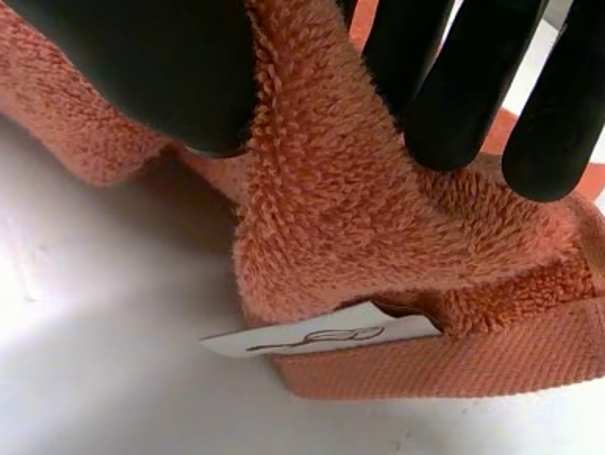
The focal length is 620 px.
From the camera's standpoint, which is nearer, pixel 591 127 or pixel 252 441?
pixel 591 127

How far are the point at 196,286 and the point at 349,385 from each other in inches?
2.43

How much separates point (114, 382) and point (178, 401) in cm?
1.8

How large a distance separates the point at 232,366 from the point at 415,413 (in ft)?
0.209

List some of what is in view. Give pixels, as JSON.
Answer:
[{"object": "white label", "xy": [316, 330]}]

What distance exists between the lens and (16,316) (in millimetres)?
181

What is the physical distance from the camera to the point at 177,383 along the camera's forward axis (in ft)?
0.609

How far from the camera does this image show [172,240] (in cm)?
22.0

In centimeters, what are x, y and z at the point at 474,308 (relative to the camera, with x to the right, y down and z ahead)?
(4.5, 2.1, 16.0)

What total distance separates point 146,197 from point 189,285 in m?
0.040

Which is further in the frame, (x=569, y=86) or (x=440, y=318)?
(x=440, y=318)

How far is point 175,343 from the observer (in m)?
0.194

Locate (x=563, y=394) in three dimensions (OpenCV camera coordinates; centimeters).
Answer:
(10.4, 6.7, 24.1)

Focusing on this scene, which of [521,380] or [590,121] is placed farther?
[521,380]

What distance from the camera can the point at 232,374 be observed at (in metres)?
0.194

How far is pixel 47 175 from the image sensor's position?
21.9 centimetres

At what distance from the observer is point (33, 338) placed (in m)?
0.179

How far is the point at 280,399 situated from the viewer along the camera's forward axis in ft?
0.637
